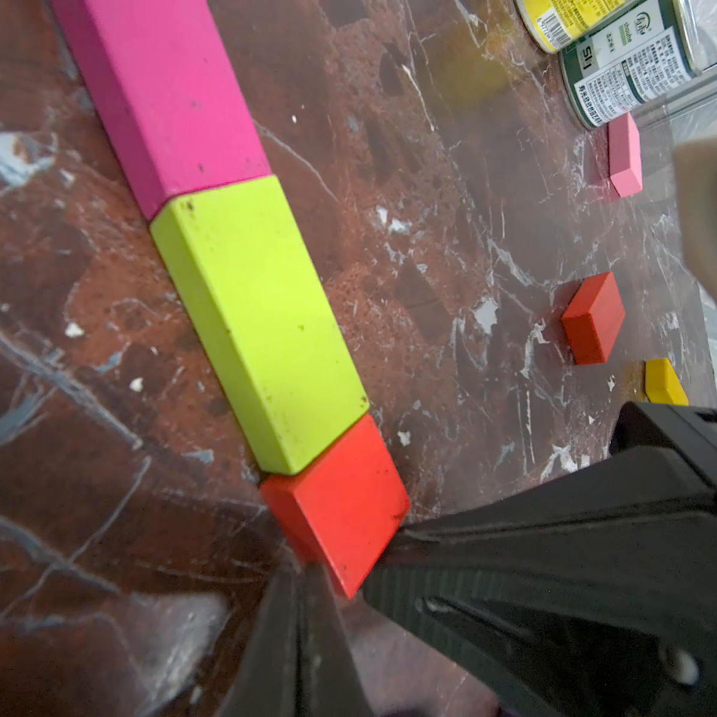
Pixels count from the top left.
- Would the red block at (340, 506) go between two walls 0.8 inches apart? (yes/no)
- No.
- how wide would u say the lime green block at (228, 240) is
- Roughly 1.2 inches.
- What would a ruler say the lime green block at (228, 240) is, lengthwise?
- Roughly 2.3 inches.
